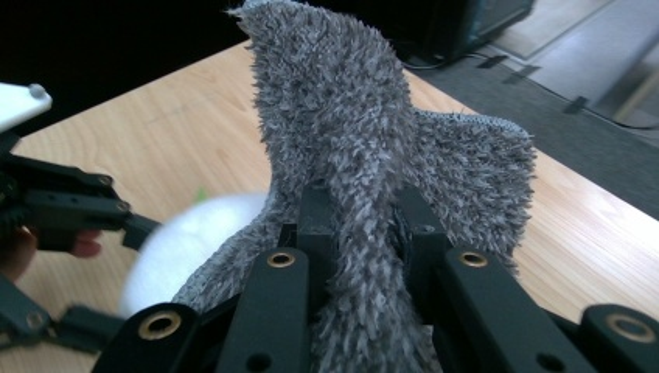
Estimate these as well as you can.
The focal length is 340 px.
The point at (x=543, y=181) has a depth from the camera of 319 millimetres.
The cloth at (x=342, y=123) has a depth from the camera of 97 millimetres.
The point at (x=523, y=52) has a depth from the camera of 1540 millimetres.
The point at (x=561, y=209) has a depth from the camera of 300 millimetres.
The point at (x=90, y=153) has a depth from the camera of 355 millimetres.
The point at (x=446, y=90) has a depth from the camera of 1387 millimetres.
